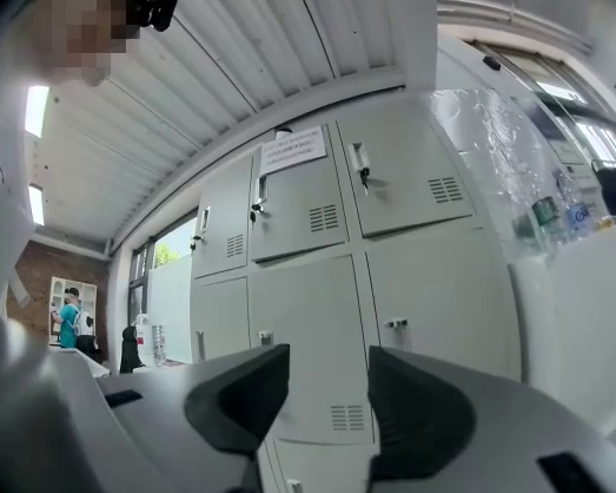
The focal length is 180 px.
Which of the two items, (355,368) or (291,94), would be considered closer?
(355,368)

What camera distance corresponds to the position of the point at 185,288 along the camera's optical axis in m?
1.847

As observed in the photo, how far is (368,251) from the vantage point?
362 millimetres

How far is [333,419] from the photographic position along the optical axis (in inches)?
10.88

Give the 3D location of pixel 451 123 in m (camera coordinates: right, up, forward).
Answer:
(0.453, 0.413, 0.410)

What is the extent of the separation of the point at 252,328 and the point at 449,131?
0.809m

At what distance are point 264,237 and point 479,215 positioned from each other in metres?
0.519

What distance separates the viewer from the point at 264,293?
17.16 inches

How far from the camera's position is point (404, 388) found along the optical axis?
54 mm

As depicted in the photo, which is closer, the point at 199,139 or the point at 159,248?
the point at 199,139

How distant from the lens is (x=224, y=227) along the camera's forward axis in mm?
582

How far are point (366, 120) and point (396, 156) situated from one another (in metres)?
0.181

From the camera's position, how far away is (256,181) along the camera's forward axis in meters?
0.539

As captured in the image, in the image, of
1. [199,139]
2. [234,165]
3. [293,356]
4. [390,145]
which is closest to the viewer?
[293,356]

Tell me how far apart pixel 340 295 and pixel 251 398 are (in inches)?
12.44

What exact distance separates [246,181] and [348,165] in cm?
35.4

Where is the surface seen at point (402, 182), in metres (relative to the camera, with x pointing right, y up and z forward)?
(0.217, 0.154, 0.372)

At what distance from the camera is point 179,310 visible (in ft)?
5.941

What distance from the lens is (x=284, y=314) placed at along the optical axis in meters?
0.394

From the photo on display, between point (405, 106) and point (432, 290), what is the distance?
555mm

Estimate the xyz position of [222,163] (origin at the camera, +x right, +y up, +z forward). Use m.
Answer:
(-0.843, 0.813, 1.594)

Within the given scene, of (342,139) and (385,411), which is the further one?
(342,139)

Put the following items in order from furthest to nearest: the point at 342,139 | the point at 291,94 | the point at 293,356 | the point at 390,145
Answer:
the point at 291,94, the point at 342,139, the point at 390,145, the point at 293,356
